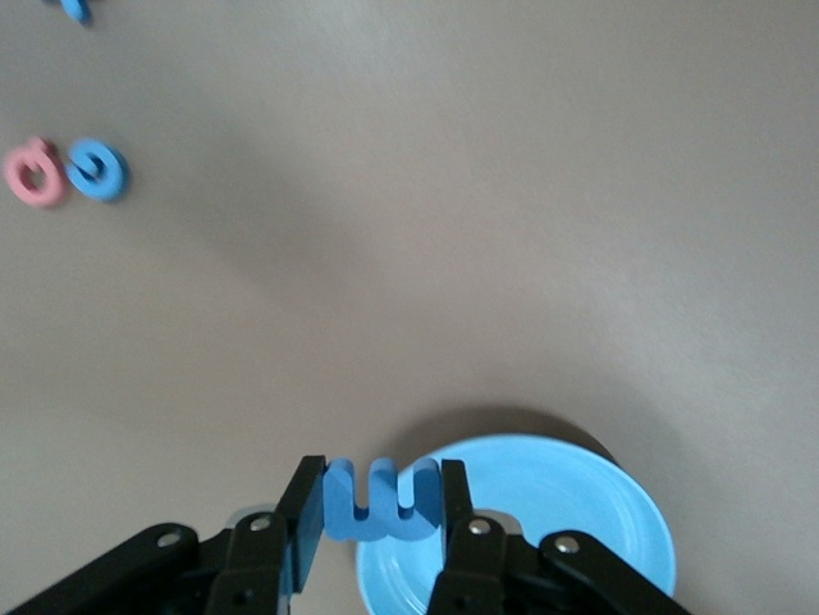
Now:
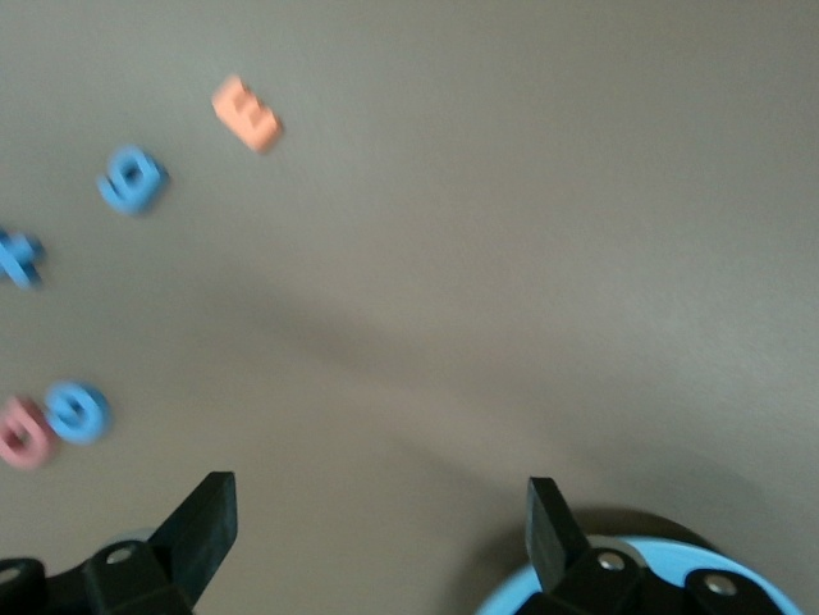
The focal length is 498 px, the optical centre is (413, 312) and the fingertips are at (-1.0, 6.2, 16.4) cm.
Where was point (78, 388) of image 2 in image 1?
[105, 149]
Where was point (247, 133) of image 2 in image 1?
out of view
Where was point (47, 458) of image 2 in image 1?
[56, 202]
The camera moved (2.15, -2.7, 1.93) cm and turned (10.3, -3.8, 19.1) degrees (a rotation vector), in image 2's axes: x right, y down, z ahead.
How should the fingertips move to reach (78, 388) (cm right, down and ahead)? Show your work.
Match in image 1: (105, 149)
Lens distortion: small
Corrected for the turn = (105, 149) rotated by (-10.3, 3.8, -19.1) degrees = (135, 342)
Shift in x = 135 - 78 = 57 px
Pixels from centre = 135 - 413 = -278 px
Depth = (focal length * move right - pixels from centre * move ahead) / shift = (498 * 2.15 - (-278) * 1.93) / 57 = (1070.7 - (-536.54)) / 57 = 1607.24 / 57 = 28.2 cm
Right of the camera ≈ -19.2 cm
Down from the camera ≈ 4.4 cm
Offset = (right, down, depth) - fingertips = (-19.2, 4.4, 28.2) - (-1.0, 6.2, 16.4) = (-18.2, -1.8, 11.8) cm
Between the fingers? no
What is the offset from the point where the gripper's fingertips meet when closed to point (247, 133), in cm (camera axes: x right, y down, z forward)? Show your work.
Match in image 1: out of view, so can't triangulate
Depth by eye ≈ 25.6 cm
Right of the camera = (x - centre x) * depth / focal length = (247 - 413) * 25.6 / 498 = -8.5 cm
Down from the camera = (y - centre y) * depth / focal length = (133 - 312) * 25.6 / 498 = -9.2 cm
Offset = (right, down, depth) - fingertips = (-8.5, -9.2, 25.6) - (-1.0, 6.2, 16.4) = (-7.5, -15.4, 9.2) cm
Between the fingers? no
